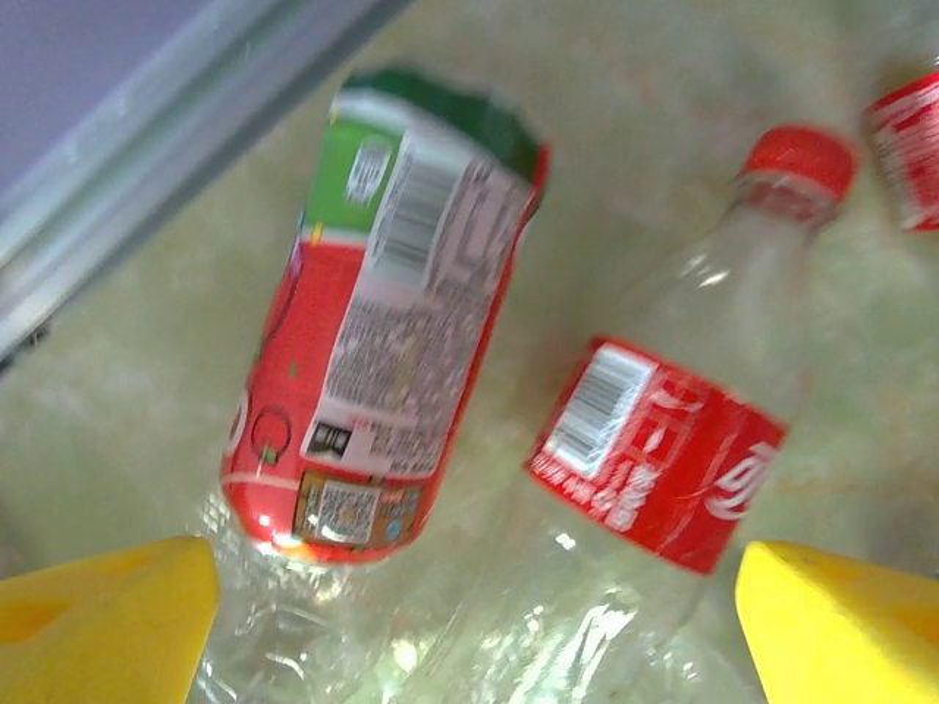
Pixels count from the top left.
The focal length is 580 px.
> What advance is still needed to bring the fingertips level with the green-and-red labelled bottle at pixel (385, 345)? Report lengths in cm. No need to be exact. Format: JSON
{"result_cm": 5}
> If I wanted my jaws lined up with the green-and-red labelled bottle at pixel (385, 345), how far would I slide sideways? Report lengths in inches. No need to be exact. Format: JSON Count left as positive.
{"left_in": 1}
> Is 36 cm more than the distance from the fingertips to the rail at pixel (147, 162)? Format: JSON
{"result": true}
